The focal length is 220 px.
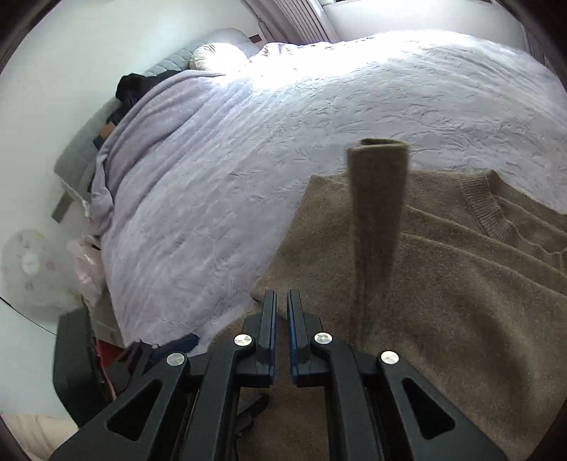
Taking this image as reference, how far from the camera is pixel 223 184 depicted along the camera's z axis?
15.17 inches

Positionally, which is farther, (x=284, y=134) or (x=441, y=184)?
(x=284, y=134)

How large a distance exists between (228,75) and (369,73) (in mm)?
845

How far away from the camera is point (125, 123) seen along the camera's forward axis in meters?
0.659

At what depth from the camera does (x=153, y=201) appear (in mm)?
540

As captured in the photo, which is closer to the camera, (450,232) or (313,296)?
(450,232)

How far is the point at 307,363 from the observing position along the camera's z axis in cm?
6.6

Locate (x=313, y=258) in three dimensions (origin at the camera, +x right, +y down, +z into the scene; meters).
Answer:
(0.033, 0.017, 0.193)

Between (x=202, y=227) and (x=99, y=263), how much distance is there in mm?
791

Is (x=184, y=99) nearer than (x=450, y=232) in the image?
No

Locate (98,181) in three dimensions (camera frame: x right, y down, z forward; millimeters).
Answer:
(-740, -240, 639)

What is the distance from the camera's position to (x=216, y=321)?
0.709 ft

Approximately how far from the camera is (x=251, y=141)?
442 mm

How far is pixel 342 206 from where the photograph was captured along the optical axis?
0.673ft

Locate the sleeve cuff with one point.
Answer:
[377, 212]

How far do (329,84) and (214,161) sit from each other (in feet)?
1.218

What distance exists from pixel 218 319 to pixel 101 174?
0.865 metres

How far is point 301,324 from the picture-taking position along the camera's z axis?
3.24 inches
